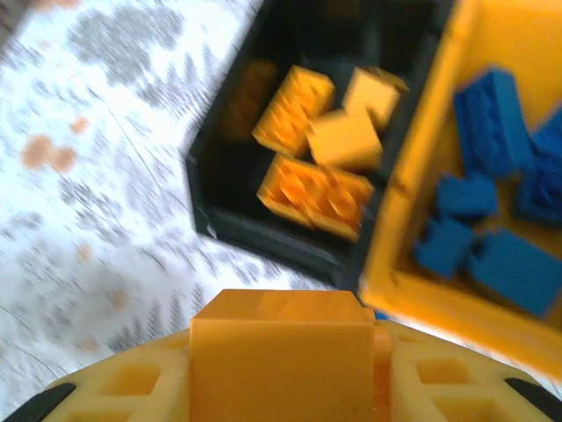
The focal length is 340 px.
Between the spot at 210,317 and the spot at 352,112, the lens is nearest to the spot at 210,317.
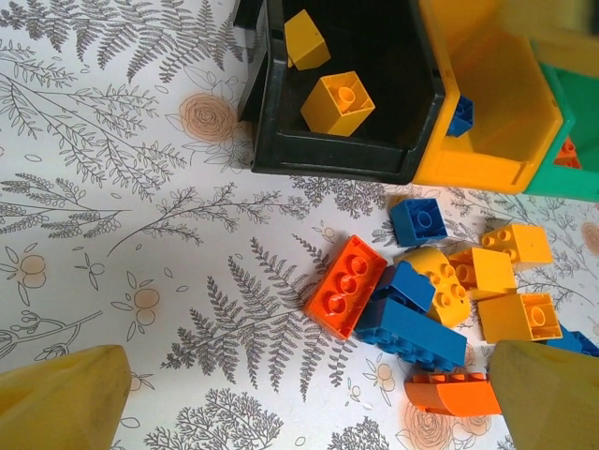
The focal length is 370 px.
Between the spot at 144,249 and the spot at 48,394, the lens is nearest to the spot at 48,394.
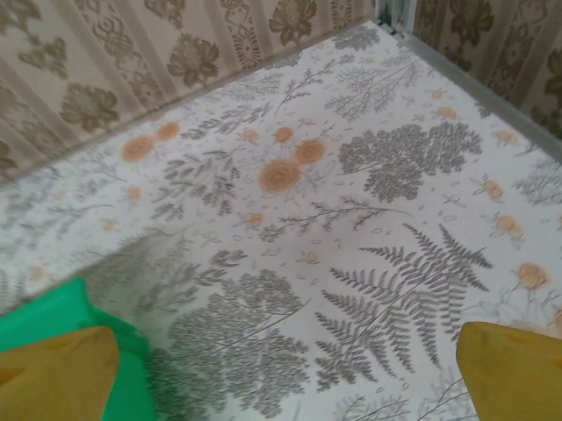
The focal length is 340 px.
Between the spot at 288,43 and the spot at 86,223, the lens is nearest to the spot at 86,223.
